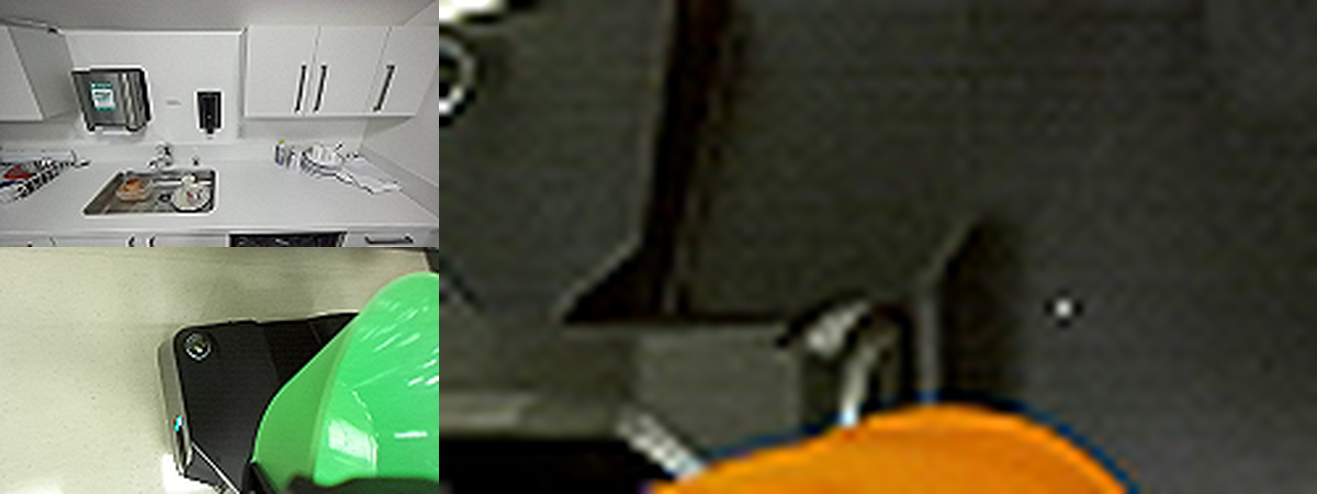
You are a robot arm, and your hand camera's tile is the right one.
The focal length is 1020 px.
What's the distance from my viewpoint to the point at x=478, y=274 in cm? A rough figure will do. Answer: From the lens, the point at x=478, y=274 is about 63 centimetres away.
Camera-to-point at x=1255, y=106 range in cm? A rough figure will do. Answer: From the lens, the point at x=1255, y=106 is about 43 centimetres away.
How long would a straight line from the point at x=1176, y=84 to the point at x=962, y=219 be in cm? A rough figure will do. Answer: The straight-line distance between the point at x=1176, y=84 and the point at x=962, y=219 is 12 centimetres.
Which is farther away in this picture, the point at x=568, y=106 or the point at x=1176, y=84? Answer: Measured from the camera, the farther of the point at x=568, y=106 and the point at x=1176, y=84 is the point at x=568, y=106.
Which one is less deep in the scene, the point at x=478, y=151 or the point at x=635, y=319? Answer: Out of the point at x=478, y=151 and the point at x=635, y=319, closest to the camera is the point at x=635, y=319.
